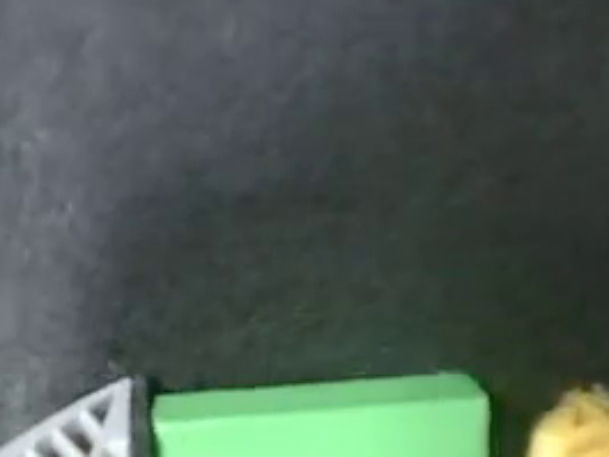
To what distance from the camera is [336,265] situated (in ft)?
0.427

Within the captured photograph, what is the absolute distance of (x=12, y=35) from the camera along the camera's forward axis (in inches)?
4.70

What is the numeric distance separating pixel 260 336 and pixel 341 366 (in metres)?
0.011

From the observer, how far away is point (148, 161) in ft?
0.410

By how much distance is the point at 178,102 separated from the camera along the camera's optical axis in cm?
12.3

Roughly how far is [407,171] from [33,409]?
0.057 metres

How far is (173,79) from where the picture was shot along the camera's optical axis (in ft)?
0.402

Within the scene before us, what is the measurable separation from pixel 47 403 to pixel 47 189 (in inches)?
1.13

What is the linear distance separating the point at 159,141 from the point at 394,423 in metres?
0.043

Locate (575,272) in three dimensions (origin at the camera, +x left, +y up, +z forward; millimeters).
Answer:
(-33, -5, 133)

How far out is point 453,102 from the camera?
12.6 centimetres

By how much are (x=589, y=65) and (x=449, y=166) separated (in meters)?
0.019

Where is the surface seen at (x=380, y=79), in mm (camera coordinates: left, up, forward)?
(-9, 17, 124)

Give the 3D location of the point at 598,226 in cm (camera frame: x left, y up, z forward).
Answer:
(-3.5, 0.0, 13.1)

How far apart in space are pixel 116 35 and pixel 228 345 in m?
0.041

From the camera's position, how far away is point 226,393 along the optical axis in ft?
0.422

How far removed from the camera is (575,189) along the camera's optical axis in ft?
0.426

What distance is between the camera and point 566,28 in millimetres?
124
